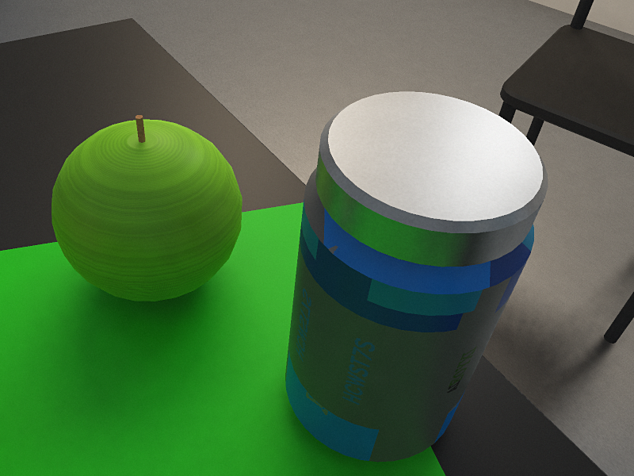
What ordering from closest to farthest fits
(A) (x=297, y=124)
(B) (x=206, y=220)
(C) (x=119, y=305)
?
1. (B) (x=206, y=220)
2. (C) (x=119, y=305)
3. (A) (x=297, y=124)

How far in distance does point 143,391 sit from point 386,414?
0.09 meters

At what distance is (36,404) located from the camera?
219 millimetres

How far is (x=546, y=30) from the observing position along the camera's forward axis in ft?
8.18

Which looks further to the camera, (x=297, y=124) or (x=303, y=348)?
(x=297, y=124)

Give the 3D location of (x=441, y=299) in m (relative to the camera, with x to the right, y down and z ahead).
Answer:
(0.030, 0.015, 0.151)

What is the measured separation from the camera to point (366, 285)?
15.3 centimetres

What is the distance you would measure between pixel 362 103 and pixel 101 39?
306 millimetres

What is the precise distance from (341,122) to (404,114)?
19 mm

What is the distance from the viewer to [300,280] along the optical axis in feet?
0.59

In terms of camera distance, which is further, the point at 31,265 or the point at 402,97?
the point at 31,265

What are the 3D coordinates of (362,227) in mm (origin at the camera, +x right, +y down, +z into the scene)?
(11, -3, 147)

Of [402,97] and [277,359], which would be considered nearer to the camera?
[402,97]

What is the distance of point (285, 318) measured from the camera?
0.845 feet

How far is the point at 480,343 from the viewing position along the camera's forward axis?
0.18 metres

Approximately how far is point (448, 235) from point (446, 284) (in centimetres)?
1.6

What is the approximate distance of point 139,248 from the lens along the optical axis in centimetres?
21.5

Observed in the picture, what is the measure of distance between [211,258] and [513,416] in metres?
0.13

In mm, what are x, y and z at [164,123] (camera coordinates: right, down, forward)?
(-59, -45, 239)

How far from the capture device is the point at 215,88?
6.354 feet

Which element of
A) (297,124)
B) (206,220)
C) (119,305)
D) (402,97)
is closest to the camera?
(402,97)

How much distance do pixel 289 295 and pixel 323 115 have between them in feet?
5.47

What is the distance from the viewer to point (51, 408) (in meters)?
0.22
